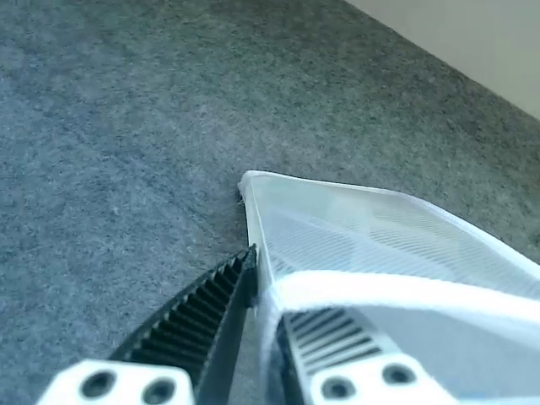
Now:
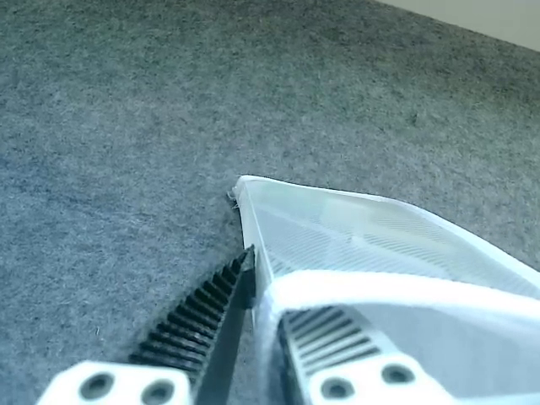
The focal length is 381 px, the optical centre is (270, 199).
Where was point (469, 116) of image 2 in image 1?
out of view
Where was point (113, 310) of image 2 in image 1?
hidden
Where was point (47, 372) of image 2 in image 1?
hidden
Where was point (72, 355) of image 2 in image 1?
hidden
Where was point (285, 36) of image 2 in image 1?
[415, 115]
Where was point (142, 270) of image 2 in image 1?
hidden
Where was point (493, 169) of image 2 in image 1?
out of view
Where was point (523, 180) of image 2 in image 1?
out of view
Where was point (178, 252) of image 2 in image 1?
hidden
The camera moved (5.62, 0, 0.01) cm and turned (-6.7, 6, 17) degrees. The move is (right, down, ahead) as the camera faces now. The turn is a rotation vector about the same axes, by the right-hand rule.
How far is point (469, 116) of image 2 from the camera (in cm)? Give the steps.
Same point in image 1: out of view, so can't triangulate
Depth ≈ 39.8 cm
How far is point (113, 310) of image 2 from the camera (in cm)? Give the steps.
Same point in image 1: hidden, so can't triangulate
Depth ≈ 25.4 cm
